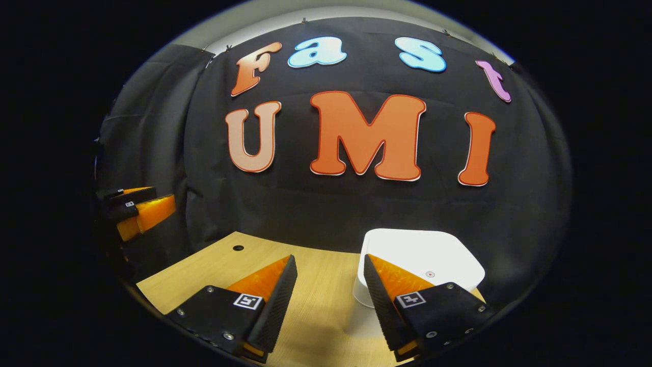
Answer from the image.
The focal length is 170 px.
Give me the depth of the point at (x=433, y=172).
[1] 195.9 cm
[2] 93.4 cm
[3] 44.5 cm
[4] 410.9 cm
3
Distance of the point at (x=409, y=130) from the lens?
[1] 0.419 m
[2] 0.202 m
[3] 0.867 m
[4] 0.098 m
1
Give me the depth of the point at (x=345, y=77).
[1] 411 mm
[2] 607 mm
1
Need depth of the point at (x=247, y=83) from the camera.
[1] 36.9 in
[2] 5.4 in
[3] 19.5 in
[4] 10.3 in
3
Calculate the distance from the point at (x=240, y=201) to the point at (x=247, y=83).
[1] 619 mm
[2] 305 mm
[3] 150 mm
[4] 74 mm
1
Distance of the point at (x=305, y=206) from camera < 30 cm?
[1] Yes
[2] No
2
